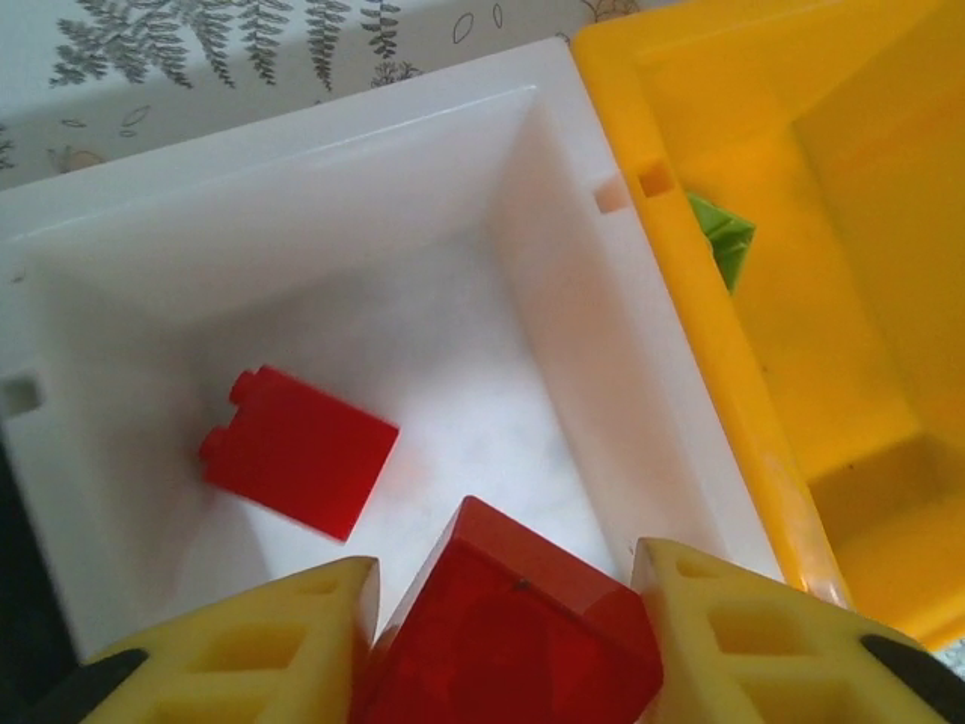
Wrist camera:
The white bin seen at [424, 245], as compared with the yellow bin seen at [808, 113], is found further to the left in the image.
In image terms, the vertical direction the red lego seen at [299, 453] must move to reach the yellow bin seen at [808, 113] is up.
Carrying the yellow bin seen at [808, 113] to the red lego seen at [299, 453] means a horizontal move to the left in the frame.
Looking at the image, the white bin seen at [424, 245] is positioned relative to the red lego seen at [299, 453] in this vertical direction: up.
